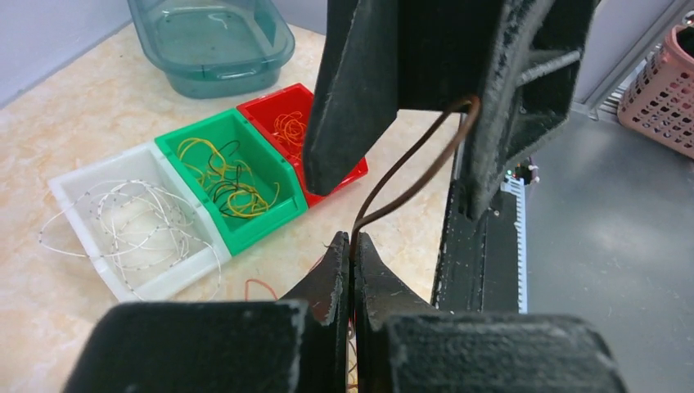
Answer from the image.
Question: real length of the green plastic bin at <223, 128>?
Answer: Probably 18 cm.

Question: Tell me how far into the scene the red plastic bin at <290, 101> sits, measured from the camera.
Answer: Depth: 57 cm.

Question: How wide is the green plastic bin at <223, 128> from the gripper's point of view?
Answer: roughly 12 cm

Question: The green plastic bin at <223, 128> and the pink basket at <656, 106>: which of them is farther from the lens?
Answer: Farther: the pink basket

